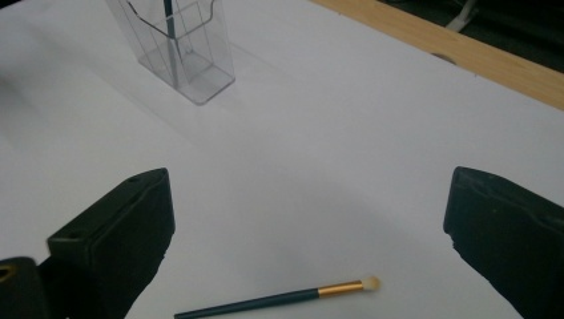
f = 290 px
Length of the straight line joining the surface at column 39, row 77 and the surface at column 39, row 177 (cm)? Tell me briefly.
Roughly 15.6 cm.
Is it the surface at column 39, row 77 or the surface at column 39, row 177 that's closer to the camera? Reply in plain English.
The surface at column 39, row 177, by the look of it.
please estimate depth for the surface at column 471, row 99
(Unit: cm) Answer in a sentence.
That's 32.9 cm.
